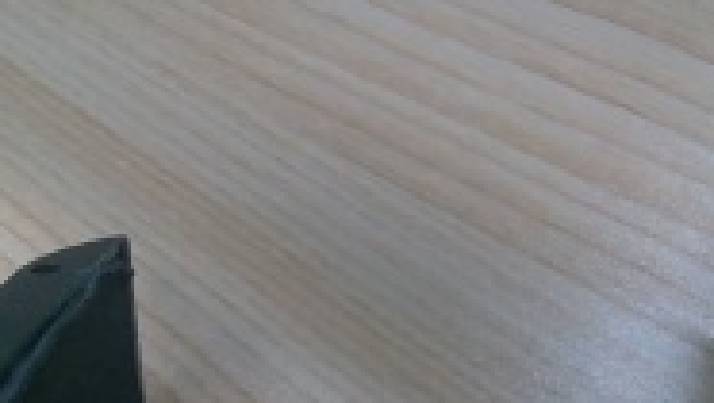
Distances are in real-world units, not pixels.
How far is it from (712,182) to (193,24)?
0.08m

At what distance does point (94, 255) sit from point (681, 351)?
2.84 inches

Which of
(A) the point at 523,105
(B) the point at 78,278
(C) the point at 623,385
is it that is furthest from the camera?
(A) the point at 523,105

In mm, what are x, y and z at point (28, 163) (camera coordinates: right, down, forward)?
(-47, -5, 121)

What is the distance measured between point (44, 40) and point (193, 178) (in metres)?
0.04

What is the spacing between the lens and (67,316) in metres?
0.07

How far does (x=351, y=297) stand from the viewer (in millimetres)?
110

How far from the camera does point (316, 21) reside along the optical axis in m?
0.13

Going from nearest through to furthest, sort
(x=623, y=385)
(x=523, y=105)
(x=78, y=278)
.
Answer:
(x=78, y=278) → (x=623, y=385) → (x=523, y=105)

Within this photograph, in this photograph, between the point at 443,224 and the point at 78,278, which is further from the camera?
the point at 443,224

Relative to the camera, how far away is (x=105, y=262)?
0.08m

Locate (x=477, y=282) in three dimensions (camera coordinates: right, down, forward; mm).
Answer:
(16, 11, 110)

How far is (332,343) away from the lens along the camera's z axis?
10.7 centimetres

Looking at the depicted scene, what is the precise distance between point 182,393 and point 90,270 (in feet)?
0.10

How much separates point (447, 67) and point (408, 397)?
0.172 feet

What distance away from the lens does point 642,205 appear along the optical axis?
116 mm

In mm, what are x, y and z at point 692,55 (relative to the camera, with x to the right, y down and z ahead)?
(53, -23, 129)

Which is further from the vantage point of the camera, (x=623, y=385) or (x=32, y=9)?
(x=32, y=9)

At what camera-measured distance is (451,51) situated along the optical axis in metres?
0.13

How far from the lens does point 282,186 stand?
118 millimetres

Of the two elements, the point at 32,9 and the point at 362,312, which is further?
the point at 32,9

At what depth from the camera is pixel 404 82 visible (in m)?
0.13
